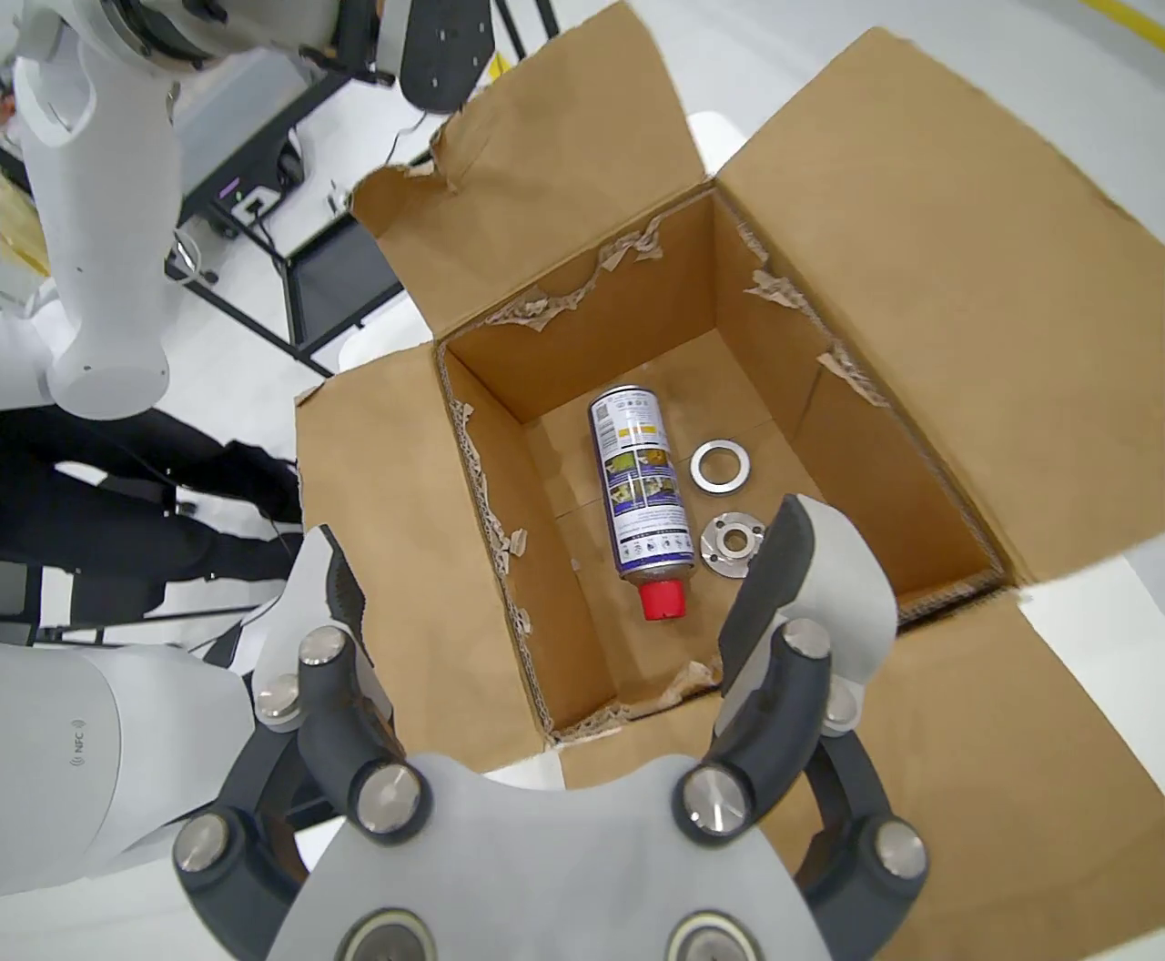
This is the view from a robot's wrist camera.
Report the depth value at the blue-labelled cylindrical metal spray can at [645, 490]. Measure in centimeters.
35.6 cm
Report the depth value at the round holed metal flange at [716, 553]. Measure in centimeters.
37.4 cm
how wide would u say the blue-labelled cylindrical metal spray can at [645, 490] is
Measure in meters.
0.061 m
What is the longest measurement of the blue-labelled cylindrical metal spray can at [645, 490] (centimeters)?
19.7 cm
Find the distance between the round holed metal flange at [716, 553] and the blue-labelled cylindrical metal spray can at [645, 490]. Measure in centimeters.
8.5 cm
